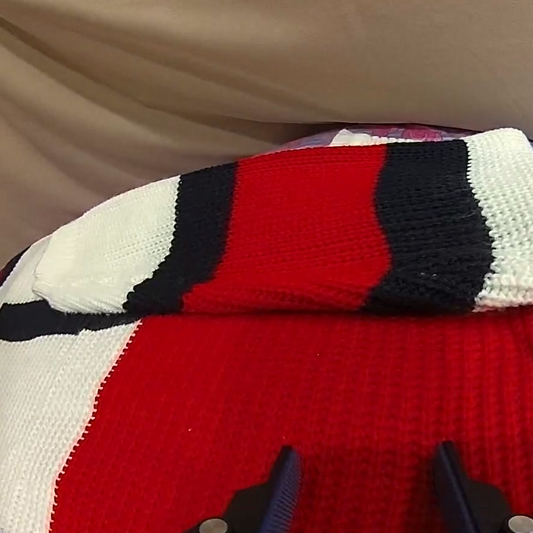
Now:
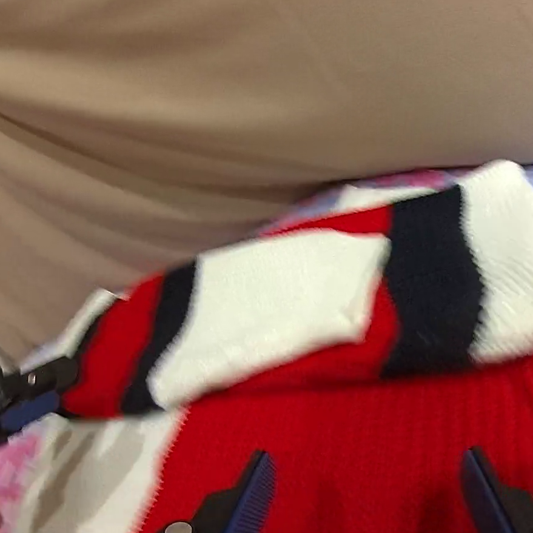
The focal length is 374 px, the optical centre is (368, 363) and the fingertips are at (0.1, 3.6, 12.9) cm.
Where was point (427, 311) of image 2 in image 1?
[427, 251]
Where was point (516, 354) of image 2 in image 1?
[521, 302]
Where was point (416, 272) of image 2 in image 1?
[416, 209]
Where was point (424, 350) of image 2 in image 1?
[421, 287]
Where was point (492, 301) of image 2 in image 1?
[497, 248]
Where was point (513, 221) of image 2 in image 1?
[522, 180]
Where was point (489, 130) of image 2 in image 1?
[498, 98]
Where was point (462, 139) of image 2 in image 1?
[469, 102]
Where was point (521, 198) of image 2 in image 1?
[530, 162]
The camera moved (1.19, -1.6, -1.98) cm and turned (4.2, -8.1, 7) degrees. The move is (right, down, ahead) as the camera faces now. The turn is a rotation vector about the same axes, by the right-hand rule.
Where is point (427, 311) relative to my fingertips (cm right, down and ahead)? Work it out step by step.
Match in image 1: (427, 251)
Lens distortion: too large to triangulate
Estimated depth ≈ 15.8 cm
Right of the camera = (x - centre x) × depth / focal length = (427 - 368) × 15.8 / 374 = 2.5 cm
Down from the camera = (y - centre y) × depth / focal length = (311 - 363) × 15.8 / 374 = -2.2 cm
From the fingertips = (right, down, depth) - fingertips = (2.5, -2.2, 15.8) - (0.1, 3.6, 12.9) = (2.4, -5.8, 2.9) cm
If I closed now, would that point be between the fingertips? no
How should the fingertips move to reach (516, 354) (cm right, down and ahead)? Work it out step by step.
Match in image 1: (521, 302)
Lens distortion: large, but it mostly cancels out here
Corrected for the turn = (521, 302) rotated by (-4.2, 8.1, -7) degrees = (577, 304)
Shift in x = 577 - 516 = 61 px
Pixels from centre = 577 - 368 = 209 px
Depth = (focal length × move right - pixels from centre × move ahead) / shift = (374 × 1.19 - 209 × (-1.98)) / 61 = (445.06 - (-413.82)) / 61 = 858.88 / 61 = 14.1 cm
Right of the camera ≈ 5.9 cm
Down from the camera ≈ -0.4 cm
From the fingertips = (right, down, depth) - fingertips = (5.9, -0.4, 14.1) - (0.1, 3.6, 12.9) = (5.8, -4.0, 1.2) cm
If I closed now, would that point be between the fingertips? no
